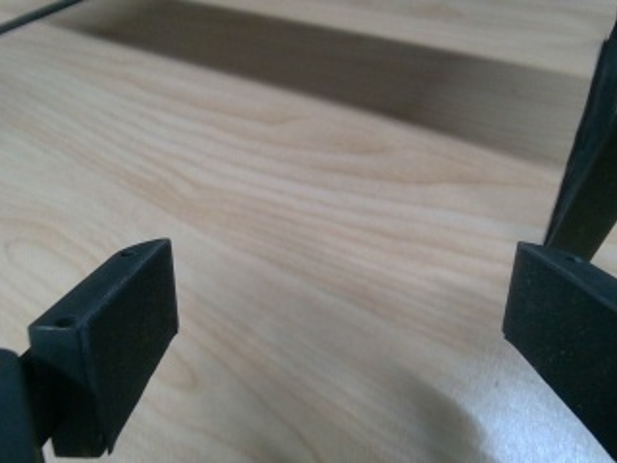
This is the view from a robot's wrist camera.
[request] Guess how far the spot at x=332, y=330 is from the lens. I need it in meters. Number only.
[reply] 0.114
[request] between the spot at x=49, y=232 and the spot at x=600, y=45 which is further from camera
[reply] spot at x=600, y=45
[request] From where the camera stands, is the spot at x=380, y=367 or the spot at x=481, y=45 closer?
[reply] spot at x=380, y=367
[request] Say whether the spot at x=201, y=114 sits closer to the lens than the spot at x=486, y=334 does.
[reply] no
